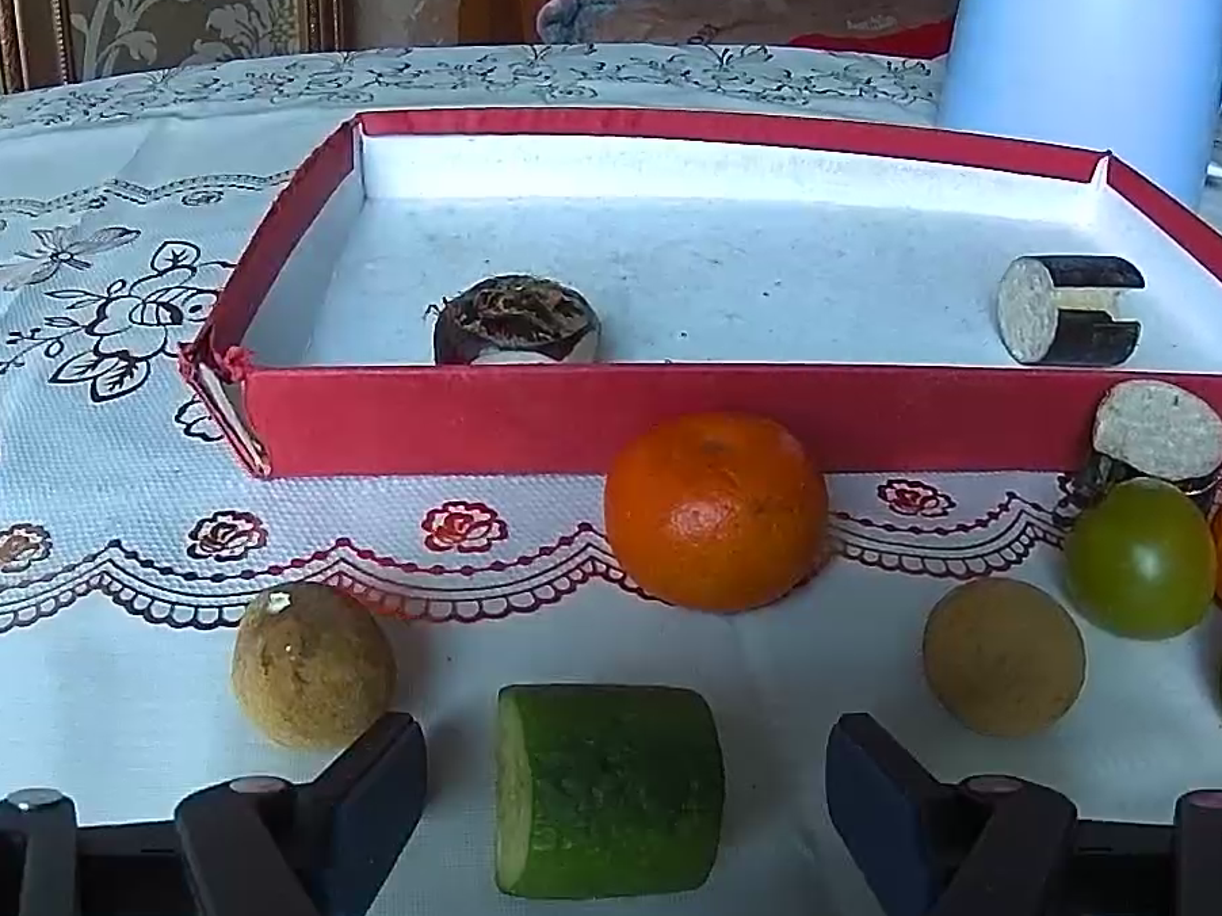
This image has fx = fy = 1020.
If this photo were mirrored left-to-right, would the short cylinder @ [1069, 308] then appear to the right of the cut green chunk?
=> No
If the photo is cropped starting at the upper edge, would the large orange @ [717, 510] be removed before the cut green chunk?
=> Yes
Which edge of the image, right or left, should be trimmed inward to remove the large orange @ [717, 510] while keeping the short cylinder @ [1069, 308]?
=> Left
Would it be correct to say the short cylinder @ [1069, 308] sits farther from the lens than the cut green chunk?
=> Yes
